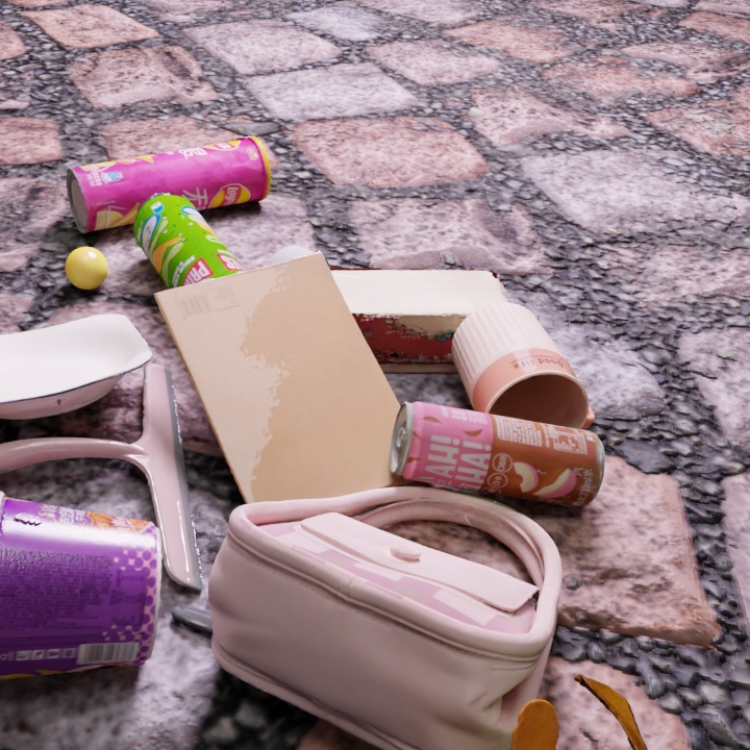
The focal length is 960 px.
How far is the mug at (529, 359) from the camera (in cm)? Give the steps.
Opposite edges: (498, 302), (579, 428)
Actual size ~ 12.2 cm
Apparent size = sqrt((579 - 498)**2 + (428 - 302)**2) = 150 px
Distance = focal length * actual size / apparent size = 960 * 12.2 / 150 = 78.1 cm
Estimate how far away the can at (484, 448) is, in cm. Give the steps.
Opposite edges: (392, 439), (603, 474)
Actual size ~ 15.7 cm
Apparent size = sqrt((603 - 392)**2 + (474 - 439)**2) = 214 px
Distance = focal length * actual size / apparent size = 960 * 15.7 / 214 = 70.4 cm
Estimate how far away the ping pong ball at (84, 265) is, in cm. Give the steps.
Opposite edges: (64, 268), (109, 268)
Actual size ~ 4.3 cm
Apparent size = 109 - 64 = 45 px
Distance = focal length * actual size / apparent size = 960 * 4.3 / 45 = 91.7 cm
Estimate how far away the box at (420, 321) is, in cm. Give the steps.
Opposite edges: (343, 297), (507, 298)
Actual size ~ 14.5 cm
Apparent size = sqrt((507 - 343)**2 + (298 - 297)**2) = 164 px
Distance = focal length * actual size / apparent size = 960 * 14.5 / 164 = 84.9 cm
